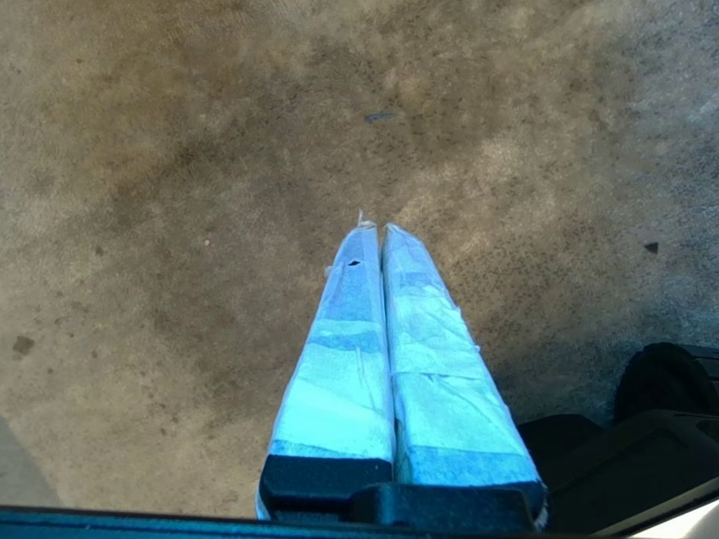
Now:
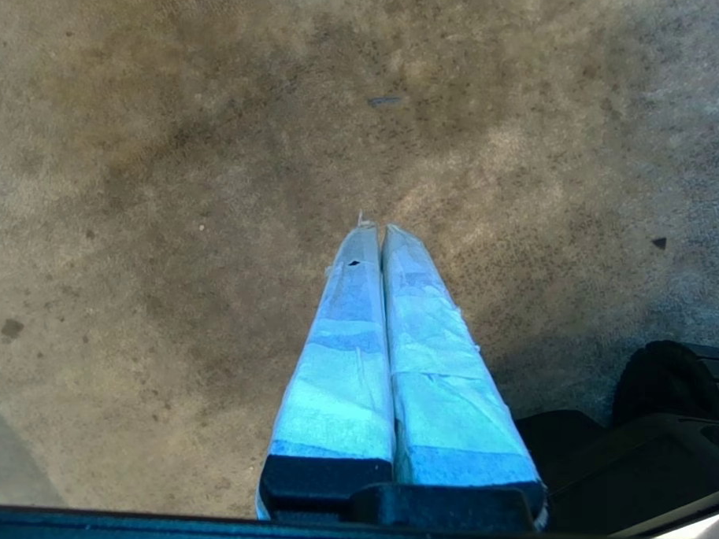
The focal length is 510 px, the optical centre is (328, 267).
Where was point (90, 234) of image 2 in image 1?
[100, 251]
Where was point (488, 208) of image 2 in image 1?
[484, 218]
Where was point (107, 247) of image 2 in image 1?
[116, 263]
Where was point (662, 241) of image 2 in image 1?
[654, 245]
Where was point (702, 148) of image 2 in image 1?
[688, 155]
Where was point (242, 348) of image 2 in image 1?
[248, 359]
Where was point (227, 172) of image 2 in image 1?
[231, 188]
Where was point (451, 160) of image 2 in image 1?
[446, 171]
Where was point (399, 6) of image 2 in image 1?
[392, 28]
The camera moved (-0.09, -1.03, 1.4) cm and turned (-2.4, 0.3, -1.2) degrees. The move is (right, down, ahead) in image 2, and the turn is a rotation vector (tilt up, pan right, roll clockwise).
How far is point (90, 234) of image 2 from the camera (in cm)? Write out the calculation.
Same point in image 1: (100, 251)
Lens distortion: small
With the camera's turn undone = (100, 251) rotated by (2.4, -0.3, 1.2) degrees = (97, 225)
Disparity in y = 225 − 234 = -9 px, too small to triangulate
Depth by eye ≈ 48.6 cm
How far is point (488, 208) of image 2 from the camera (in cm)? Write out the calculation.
Same point in image 1: (484, 218)
Lens distortion: small
With the camera's turn undone = (484, 218) rotated by (2.4, -0.3, 1.2) degrees = (483, 200)
Disparity in y = 200 − 208 = -8 px, too small to triangulate
Depth by eye ≈ 47.0 cm
